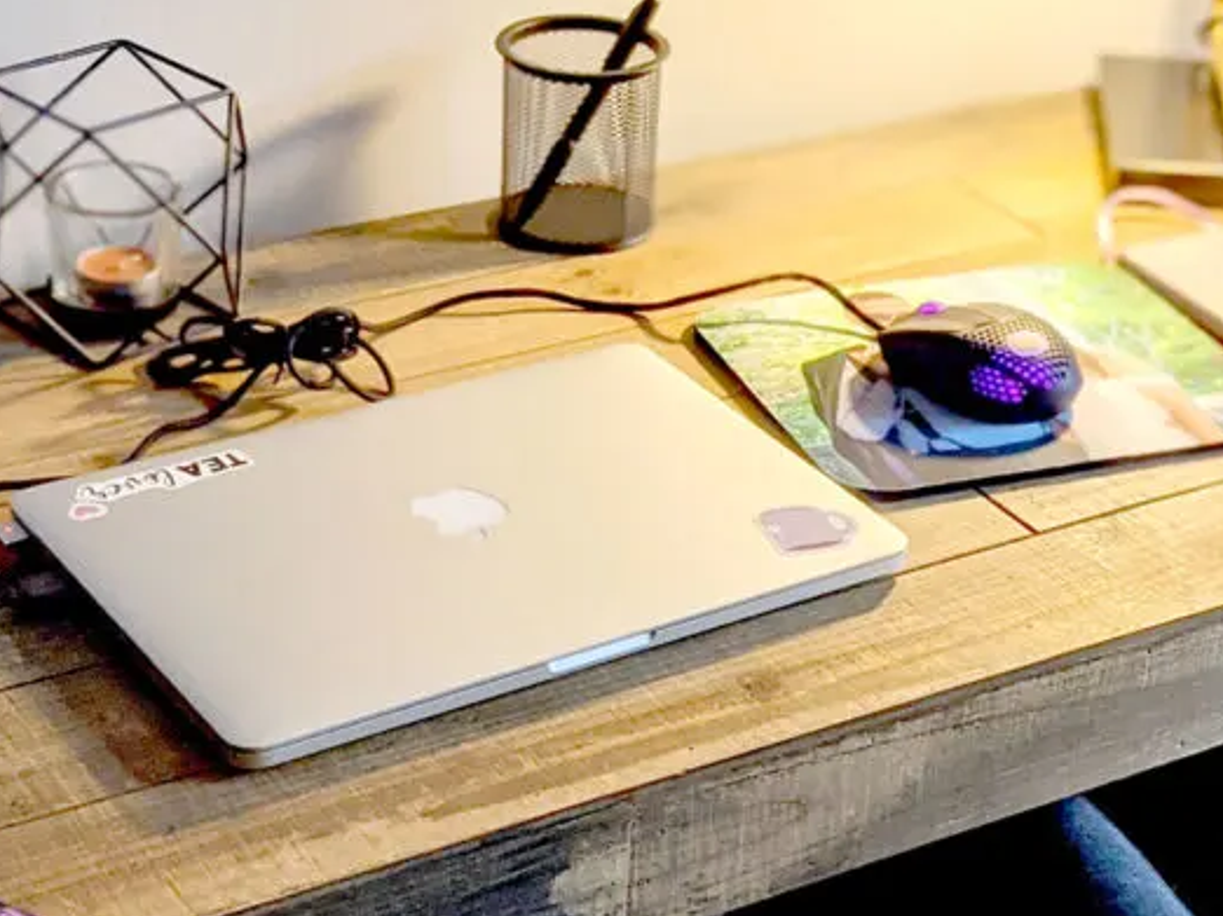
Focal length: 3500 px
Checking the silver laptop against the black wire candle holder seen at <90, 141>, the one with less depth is the silver laptop.
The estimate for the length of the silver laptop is 0.31 m.
